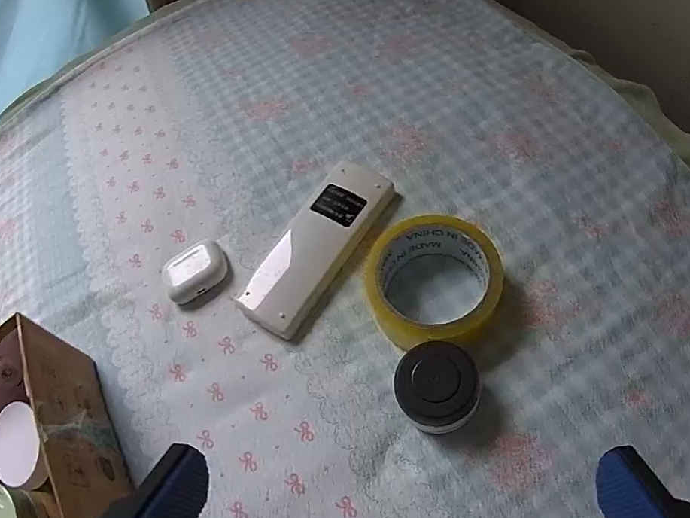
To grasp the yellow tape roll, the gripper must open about 94 millimetres.
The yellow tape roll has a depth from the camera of 338 millimetres.
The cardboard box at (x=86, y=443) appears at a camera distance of 267 millimetres.
